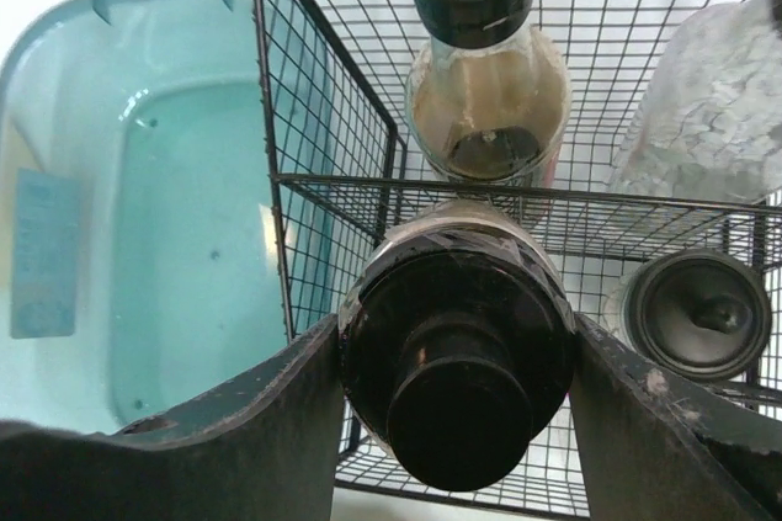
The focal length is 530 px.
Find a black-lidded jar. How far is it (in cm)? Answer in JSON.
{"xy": [457, 323], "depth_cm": 11.1}
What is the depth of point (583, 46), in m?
0.408
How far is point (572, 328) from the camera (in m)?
0.129
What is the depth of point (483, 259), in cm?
11.8
